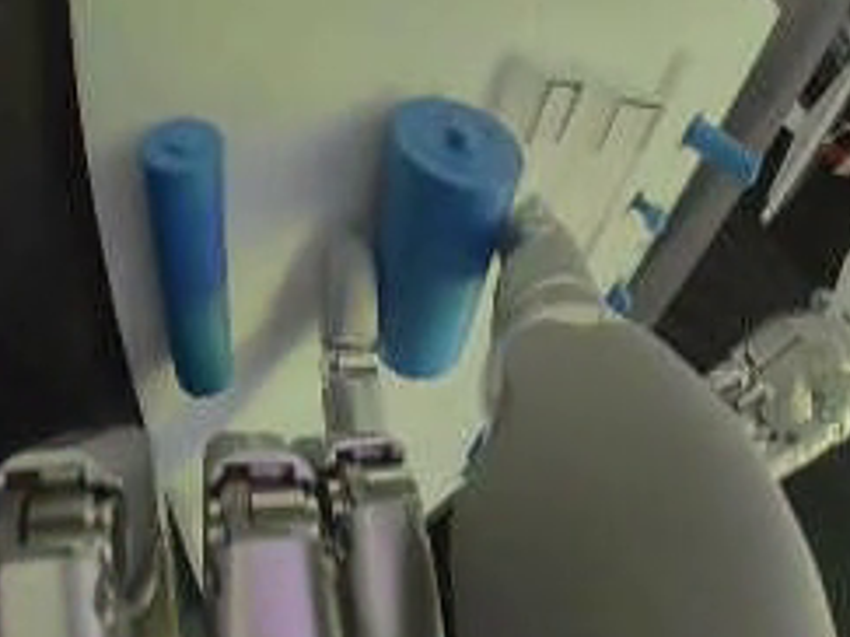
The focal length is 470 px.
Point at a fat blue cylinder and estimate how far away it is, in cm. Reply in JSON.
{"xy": [438, 222], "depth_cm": 10.8}
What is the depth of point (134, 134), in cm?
6.8
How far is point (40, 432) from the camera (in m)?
0.088
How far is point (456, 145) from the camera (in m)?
0.105
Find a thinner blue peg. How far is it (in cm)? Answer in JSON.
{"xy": [187, 253], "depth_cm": 7.4}
